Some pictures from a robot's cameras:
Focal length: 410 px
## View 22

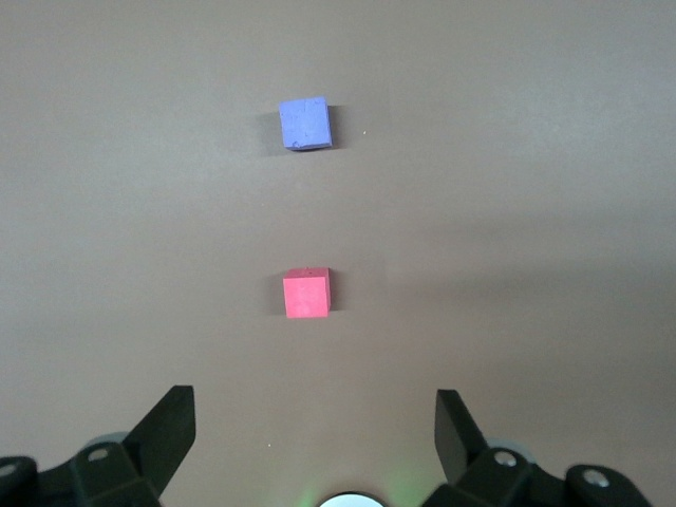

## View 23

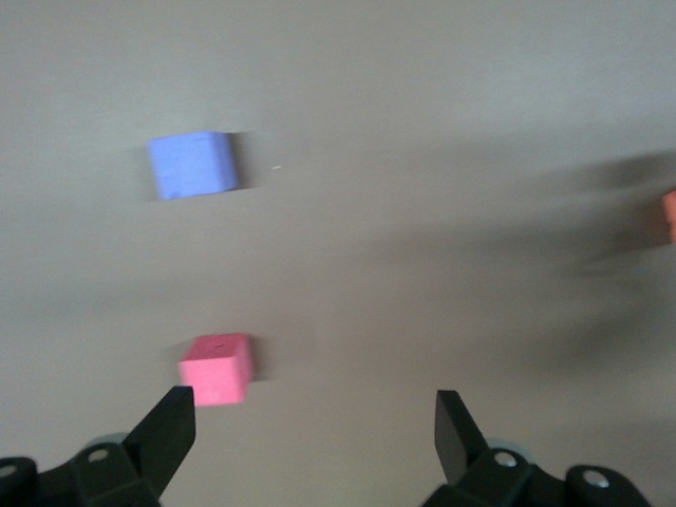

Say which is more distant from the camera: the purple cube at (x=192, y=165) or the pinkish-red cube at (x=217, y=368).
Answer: the pinkish-red cube
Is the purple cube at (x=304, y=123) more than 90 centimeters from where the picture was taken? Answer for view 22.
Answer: no
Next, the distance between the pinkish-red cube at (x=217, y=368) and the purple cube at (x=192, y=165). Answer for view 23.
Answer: about 21.8 centimeters
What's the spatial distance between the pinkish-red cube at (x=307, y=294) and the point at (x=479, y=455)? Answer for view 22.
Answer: about 46.8 centimeters
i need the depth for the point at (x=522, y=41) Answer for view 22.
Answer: about 55.9 centimeters
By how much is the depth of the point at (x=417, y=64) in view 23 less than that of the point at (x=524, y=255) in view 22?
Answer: 19.0 centimeters
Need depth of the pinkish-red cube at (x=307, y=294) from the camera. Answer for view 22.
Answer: about 57.4 centimeters
